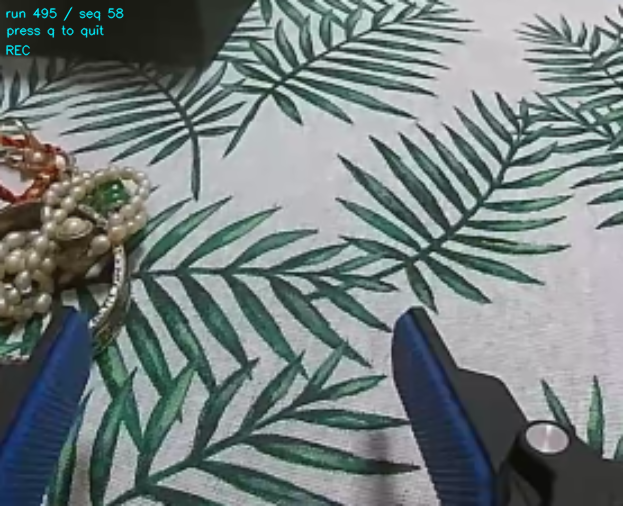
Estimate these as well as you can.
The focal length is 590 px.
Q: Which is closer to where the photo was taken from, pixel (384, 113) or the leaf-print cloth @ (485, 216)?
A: Going with the leaf-print cloth @ (485, 216).
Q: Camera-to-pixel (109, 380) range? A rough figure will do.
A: Around 150 millimetres.
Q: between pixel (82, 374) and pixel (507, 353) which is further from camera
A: Pixel (507, 353) is the more distant one.
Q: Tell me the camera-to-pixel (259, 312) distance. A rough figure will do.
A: I'd say 164 millimetres.
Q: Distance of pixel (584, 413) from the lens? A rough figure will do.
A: I'd estimate 139 millimetres.
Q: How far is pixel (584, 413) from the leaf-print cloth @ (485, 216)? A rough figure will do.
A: Somewhere around 72 millimetres.
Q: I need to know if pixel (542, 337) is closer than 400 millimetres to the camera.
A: yes
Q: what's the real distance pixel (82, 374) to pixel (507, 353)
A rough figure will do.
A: Roughly 106 millimetres.
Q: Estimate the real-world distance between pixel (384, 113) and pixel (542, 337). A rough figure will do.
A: Estimated: 108 millimetres.
